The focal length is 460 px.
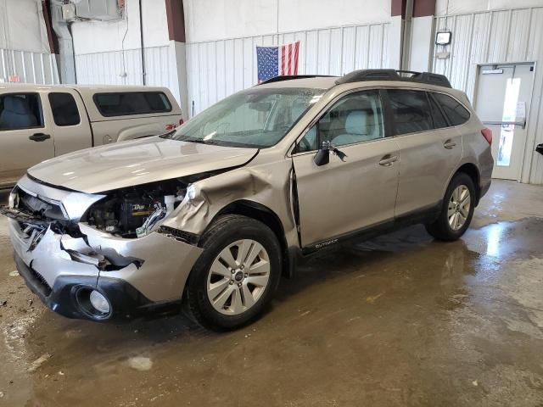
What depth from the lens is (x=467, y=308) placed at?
3.37 metres

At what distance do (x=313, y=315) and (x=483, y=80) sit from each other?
7.30m

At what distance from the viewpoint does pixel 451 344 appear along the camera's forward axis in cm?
288

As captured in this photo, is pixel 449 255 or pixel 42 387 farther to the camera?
pixel 449 255

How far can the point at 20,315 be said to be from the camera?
10.6ft

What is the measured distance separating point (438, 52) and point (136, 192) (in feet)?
26.1

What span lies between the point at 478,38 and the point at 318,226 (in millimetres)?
6985

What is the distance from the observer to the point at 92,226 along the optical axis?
2.49 metres

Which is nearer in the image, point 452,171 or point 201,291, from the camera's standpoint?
point 201,291

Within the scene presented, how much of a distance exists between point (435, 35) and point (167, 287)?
8.18 meters

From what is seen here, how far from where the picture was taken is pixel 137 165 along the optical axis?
8.91ft

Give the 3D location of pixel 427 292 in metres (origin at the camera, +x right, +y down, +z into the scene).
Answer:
(1.24, 0.71, 3.62)

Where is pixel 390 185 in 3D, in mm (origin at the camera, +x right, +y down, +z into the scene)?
(988, -151, 3775)

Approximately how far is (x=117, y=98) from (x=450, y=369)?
5.96 meters

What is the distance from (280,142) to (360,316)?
4.44ft

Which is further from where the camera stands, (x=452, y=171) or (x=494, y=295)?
(x=452, y=171)

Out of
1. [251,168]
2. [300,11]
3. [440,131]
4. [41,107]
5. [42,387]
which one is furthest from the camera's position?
[300,11]

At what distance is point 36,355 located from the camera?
8.99 ft

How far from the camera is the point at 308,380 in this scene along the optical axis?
2.51 m

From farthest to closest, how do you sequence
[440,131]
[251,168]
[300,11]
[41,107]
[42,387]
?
[300,11], [41,107], [440,131], [251,168], [42,387]

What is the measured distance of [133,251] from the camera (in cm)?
241

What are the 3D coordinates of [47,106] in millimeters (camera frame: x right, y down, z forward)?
(-3072, -1330, 6238)

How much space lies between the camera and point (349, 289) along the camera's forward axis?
367 centimetres
